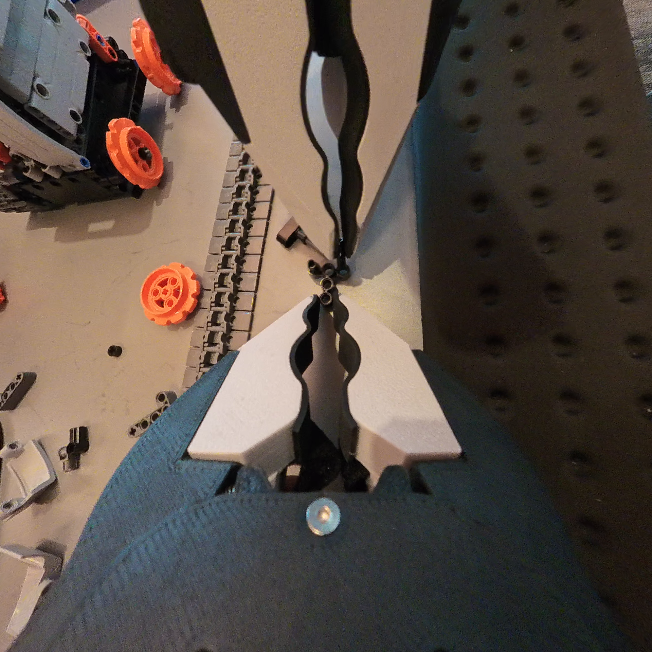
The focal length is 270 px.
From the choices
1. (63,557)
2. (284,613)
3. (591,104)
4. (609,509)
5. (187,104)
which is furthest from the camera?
(187,104)

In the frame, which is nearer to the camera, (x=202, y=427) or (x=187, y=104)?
(x=202, y=427)

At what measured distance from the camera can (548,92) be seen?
128 mm

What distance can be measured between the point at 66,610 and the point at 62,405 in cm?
19.9

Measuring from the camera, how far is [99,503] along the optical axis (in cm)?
5.5

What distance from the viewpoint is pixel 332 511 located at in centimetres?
5.1

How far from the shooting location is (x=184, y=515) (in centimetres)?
4.9

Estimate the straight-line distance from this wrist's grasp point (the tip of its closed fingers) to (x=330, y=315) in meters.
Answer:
0.01

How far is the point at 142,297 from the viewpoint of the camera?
16.9 centimetres

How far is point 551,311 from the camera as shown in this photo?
0.11m

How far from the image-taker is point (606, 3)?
13.0 centimetres

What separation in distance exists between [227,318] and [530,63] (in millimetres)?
202

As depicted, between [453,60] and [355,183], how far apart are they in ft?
0.34

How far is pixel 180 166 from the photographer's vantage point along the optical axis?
202 millimetres

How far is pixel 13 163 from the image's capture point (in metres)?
0.18

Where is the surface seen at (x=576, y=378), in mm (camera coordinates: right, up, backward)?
(95, -20, -104)

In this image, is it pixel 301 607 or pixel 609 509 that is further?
pixel 609 509

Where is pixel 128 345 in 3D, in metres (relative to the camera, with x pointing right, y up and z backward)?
(-0.131, -0.013, -0.182)

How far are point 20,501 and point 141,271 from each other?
0.494 feet

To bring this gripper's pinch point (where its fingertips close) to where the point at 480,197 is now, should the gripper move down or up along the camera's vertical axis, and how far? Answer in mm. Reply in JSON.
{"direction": "up", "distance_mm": 44}

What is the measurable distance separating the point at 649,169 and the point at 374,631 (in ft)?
0.59

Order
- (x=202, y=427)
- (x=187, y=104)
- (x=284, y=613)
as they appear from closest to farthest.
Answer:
(x=284, y=613) → (x=202, y=427) → (x=187, y=104)

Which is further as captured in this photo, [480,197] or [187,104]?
[187,104]

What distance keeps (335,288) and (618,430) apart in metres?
0.13

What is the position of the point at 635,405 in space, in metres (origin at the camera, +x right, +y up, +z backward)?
(0.111, -0.028, -0.098)

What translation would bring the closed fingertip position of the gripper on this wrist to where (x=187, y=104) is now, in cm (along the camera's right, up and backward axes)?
(-10.8, 15.7, -6.1)

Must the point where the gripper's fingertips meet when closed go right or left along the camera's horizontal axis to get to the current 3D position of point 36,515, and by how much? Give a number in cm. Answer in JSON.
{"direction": "left", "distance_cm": 18.2}
